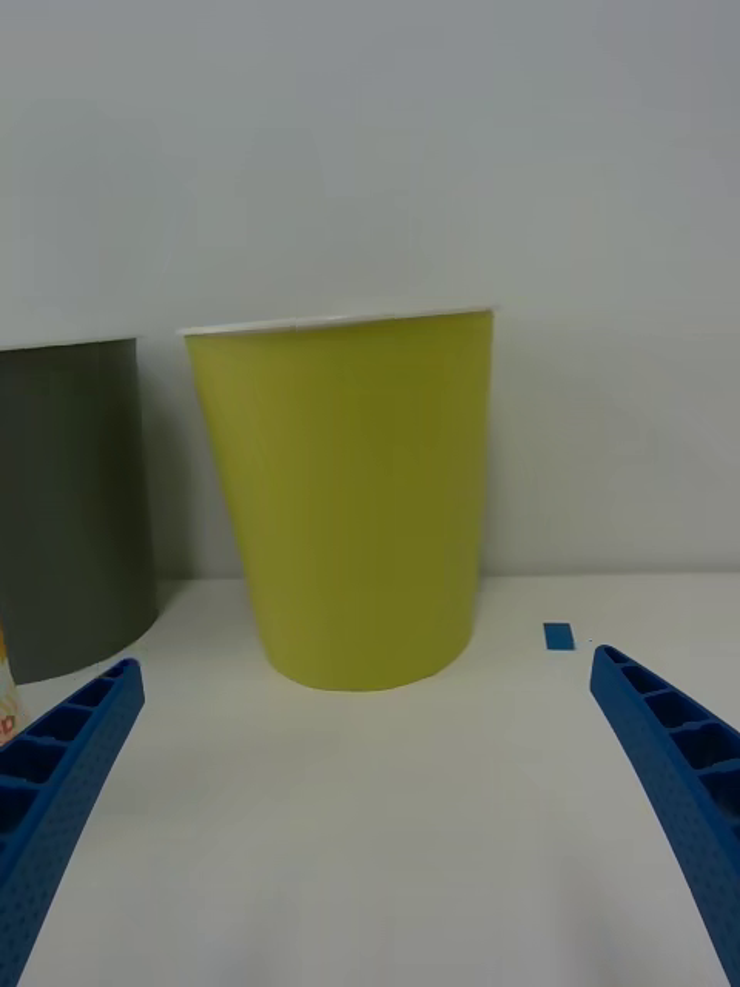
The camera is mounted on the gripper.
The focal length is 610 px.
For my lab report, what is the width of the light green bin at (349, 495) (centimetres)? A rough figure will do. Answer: 17 centimetres
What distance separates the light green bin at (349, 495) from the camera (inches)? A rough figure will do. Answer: 14 inches
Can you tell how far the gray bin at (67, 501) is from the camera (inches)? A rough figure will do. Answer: 16 inches
